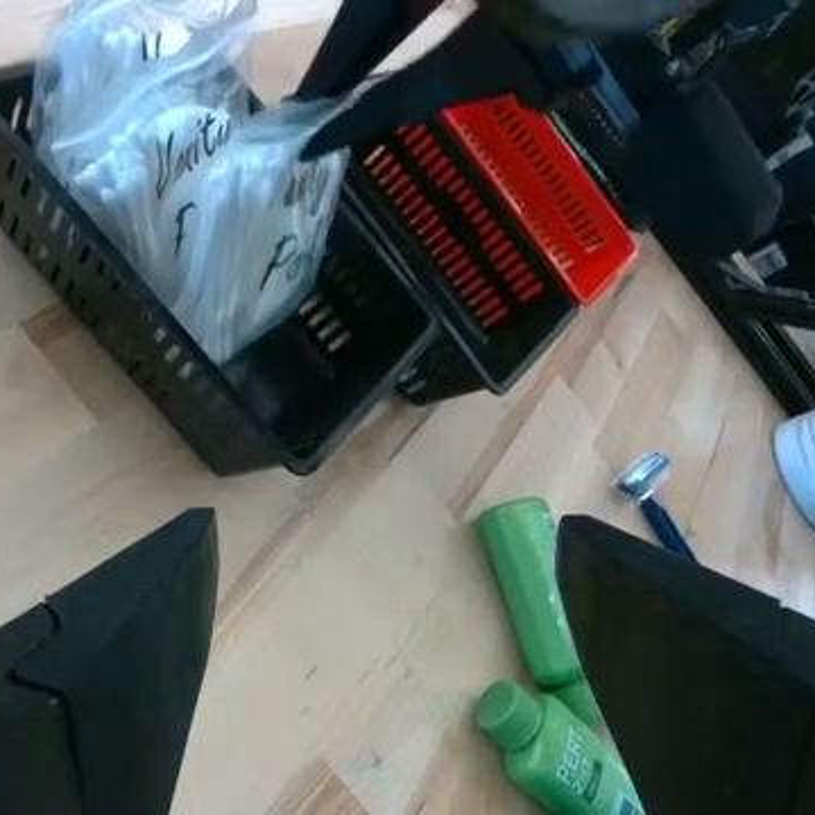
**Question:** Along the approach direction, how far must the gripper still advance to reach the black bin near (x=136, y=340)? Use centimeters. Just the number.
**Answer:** 13.7

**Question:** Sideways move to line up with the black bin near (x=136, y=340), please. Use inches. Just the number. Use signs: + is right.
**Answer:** -2.8

